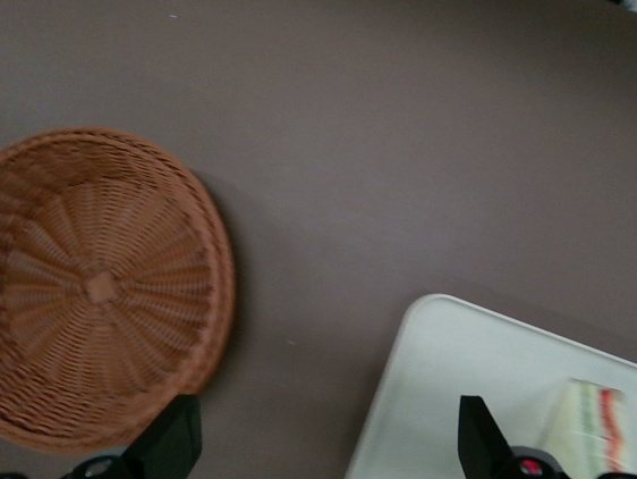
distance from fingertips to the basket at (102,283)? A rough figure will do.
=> Roughly 37 centimeters.
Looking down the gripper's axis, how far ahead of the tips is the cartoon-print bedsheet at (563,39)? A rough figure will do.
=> There isn't a cartoon-print bedsheet in this view.
